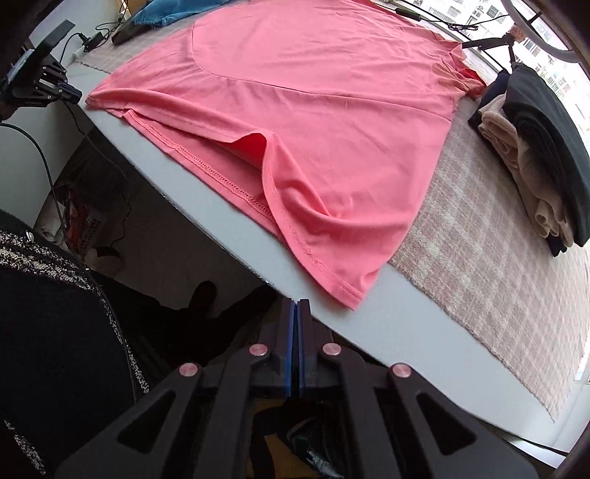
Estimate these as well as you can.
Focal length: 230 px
**Next: the spot at pixel column 131, row 264 or the spot at pixel column 436, row 274, which is closer to the camera? Answer in a sentence.**
In this photo, of the spot at pixel column 131, row 264 and the spot at pixel column 436, row 274, the one closer to the camera is the spot at pixel column 436, row 274.

**Next: the spot at pixel column 396, row 273 or the spot at pixel column 302, row 310, which is closer to the camera? Answer in a sentence.**
In this photo, of the spot at pixel column 396, row 273 and the spot at pixel column 302, row 310, the one closer to the camera is the spot at pixel column 302, row 310.

**The spot at pixel column 335, row 203: less than 20 centimetres from camera?**
Yep.

**I'm wondering how far the spot at pixel column 131, row 264 is from the spot at pixel column 436, row 274. Answer in a sentence.**
The estimated distance from the spot at pixel column 131, row 264 to the spot at pixel column 436, row 274 is 120.6 centimetres.

**What's the camera's distance to the spot at pixel column 314, row 114? Answer in a sentence.**
The camera is separated from the spot at pixel column 314, row 114 by 18.7 centimetres.

